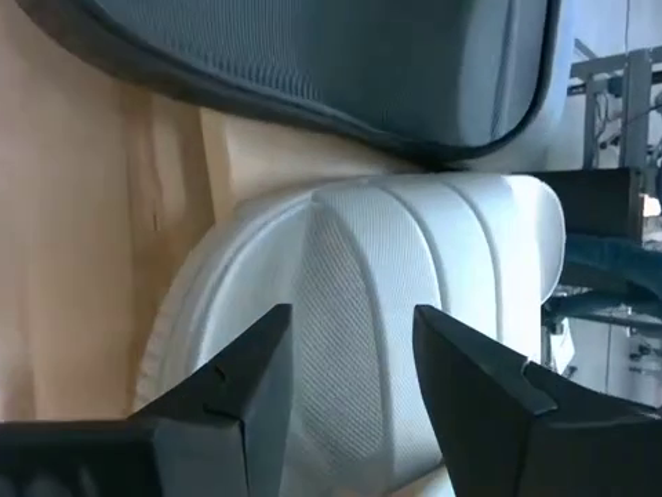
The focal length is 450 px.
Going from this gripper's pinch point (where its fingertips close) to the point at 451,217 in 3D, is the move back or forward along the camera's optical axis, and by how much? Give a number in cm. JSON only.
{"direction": "forward", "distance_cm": 3.4}

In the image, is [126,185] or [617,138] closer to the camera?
[126,185]

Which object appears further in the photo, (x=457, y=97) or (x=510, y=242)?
(x=457, y=97)

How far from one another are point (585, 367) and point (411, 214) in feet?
11.526

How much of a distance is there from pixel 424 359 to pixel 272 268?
0.161 feet

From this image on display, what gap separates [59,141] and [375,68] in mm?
107

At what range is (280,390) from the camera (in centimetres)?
8.3

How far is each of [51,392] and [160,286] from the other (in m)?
0.050

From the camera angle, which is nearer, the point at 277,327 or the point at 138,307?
the point at 277,327

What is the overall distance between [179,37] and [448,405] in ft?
0.319

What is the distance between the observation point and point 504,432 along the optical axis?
6.6 cm

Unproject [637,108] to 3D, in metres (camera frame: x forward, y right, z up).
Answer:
(2.415, 1.645, 0.752)

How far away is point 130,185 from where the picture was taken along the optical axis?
16.1 centimetres

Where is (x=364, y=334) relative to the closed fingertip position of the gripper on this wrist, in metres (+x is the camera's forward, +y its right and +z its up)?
(0.015, 0.001, -0.006)

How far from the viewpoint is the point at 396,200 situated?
13.9cm

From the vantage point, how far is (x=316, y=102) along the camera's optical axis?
0.442ft

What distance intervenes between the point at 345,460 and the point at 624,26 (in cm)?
470.6

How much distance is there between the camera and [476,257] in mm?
143

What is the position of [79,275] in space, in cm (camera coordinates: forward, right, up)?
(15.1, -8.6, -0.9)

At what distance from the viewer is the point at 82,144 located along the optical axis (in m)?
0.148

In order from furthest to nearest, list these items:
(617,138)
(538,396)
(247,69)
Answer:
(617,138) > (247,69) > (538,396)

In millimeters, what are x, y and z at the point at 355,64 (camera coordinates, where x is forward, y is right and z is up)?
(145, 8, 60)

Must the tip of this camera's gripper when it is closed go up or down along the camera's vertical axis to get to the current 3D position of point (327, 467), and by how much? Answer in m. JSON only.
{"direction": "down", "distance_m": 0.045}

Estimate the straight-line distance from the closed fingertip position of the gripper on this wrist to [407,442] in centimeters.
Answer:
4.1

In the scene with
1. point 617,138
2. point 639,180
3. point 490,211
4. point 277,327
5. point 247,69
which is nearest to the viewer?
point 277,327

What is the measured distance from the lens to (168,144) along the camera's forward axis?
0.558 ft

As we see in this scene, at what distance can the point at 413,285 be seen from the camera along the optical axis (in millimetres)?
129
